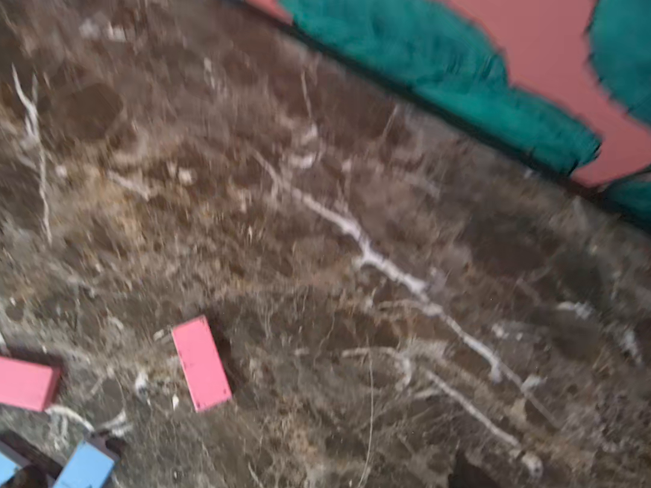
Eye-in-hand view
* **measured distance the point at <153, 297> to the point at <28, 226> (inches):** 4.8
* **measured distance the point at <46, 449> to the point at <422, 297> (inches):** 12.3
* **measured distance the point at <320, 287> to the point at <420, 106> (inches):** 7.6
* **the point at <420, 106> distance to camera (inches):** 16.2
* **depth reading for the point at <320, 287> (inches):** 13.4
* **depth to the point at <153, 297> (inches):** 12.1
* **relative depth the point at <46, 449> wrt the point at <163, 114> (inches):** -3.6
